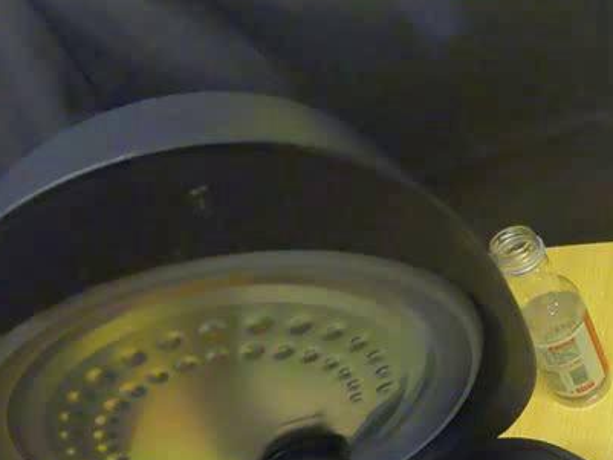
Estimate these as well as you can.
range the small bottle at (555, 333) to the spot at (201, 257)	33 cm
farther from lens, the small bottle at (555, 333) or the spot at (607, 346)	The spot at (607, 346)
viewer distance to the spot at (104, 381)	14 cm
